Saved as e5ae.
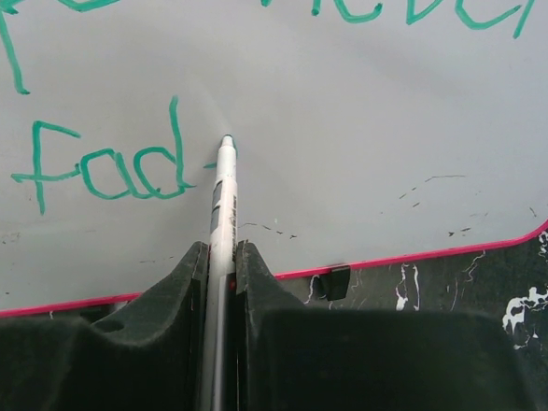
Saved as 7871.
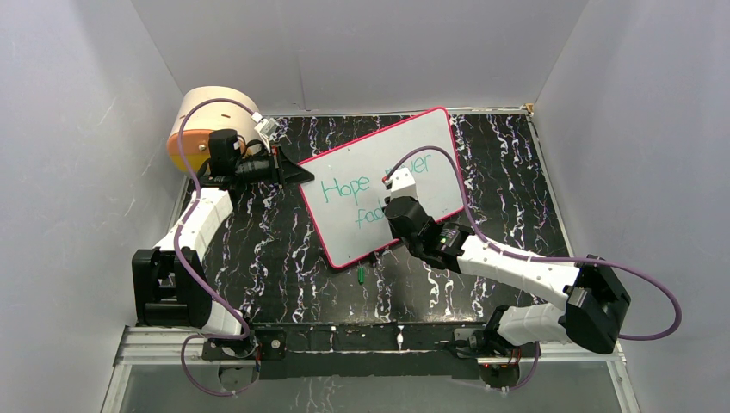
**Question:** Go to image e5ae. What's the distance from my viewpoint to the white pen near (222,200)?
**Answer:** Close to 15.2cm.

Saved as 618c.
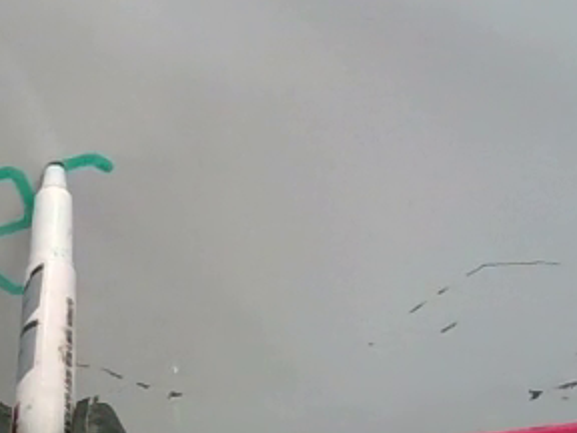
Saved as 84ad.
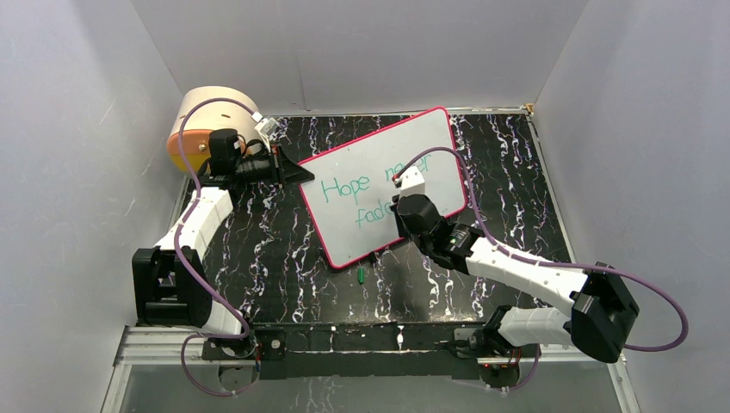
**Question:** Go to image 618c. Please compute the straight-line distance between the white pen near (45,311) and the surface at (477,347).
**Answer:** That's roughly 13.3cm.

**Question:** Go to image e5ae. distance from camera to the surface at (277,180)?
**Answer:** I'd say 20.1cm.

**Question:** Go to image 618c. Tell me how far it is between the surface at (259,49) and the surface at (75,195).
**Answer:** My estimate is 4.7cm.

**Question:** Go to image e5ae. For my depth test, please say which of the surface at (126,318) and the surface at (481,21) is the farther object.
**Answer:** The surface at (481,21) is the more distant one.

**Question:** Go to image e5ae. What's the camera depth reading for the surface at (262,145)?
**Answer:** Roughly 18.5cm from the viewpoint.

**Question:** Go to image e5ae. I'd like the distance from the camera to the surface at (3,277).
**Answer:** 21.5cm from the camera.

